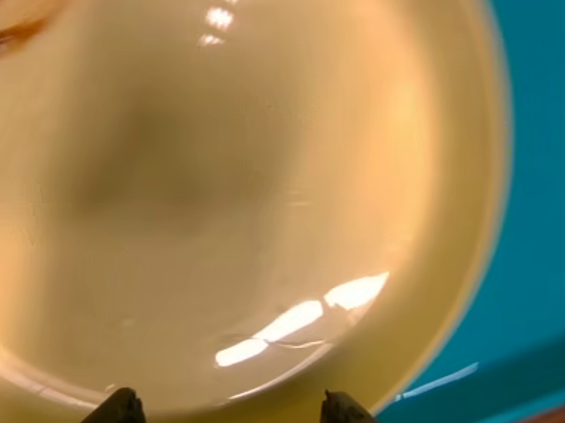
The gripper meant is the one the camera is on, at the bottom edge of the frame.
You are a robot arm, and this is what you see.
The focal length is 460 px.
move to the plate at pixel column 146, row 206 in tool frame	Left by 1.0 inches, up by 0.9 inches and forward by 2.2 inches.
